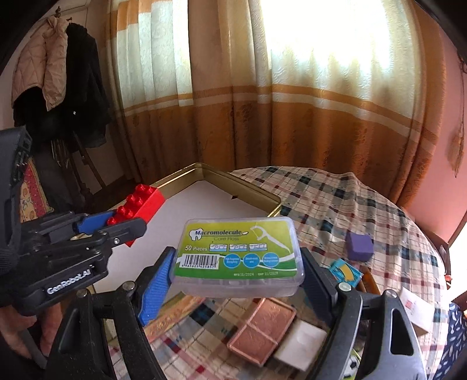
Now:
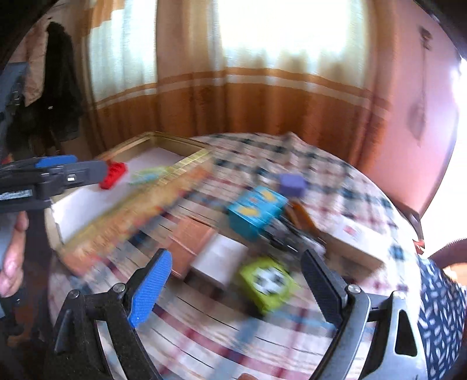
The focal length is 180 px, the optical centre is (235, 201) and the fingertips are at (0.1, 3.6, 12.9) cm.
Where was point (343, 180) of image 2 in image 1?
[401, 235]
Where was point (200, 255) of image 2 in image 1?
[282, 345]
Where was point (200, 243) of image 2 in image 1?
[280, 330]
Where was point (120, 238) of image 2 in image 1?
[181, 317]
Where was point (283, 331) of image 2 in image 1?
out of view
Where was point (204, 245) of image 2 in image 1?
[285, 332]
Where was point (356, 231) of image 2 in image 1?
[413, 304]
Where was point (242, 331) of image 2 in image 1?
out of view
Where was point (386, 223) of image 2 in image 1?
[433, 284]
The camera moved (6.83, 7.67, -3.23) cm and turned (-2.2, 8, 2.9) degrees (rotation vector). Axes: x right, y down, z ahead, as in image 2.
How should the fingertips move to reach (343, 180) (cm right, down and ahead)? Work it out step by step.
Same point in image 1: (401, 235)
Lens distortion: too large to triangulate
Depth by eye ≈ 28.6 cm
Right of the camera ≈ 19.9 cm
Down from the camera ≈ -3.9 cm
Offset = (right, down, depth) − fingertips = (19.9, -3.9, 28.6) − (0.1, 3.6, 12.9) = (19.8, -7.5, 15.7) cm
Would closing now pinch that exact spot? no
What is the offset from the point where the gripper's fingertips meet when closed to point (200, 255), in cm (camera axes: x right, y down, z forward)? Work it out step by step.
Same point in image 1: (282, 345)
Lens distortion: too large to triangulate
Depth by eye ≈ 17.1 cm
Right of the camera ≈ -3.5 cm
Down from the camera ≈ 5.4 cm
Offset = (right, down, depth) − fingertips = (-3.5, 5.4, 17.1) − (0.1, 3.6, 12.9) = (-3.6, 1.8, 4.2) cm
Would closing now pinch that exact spot? no
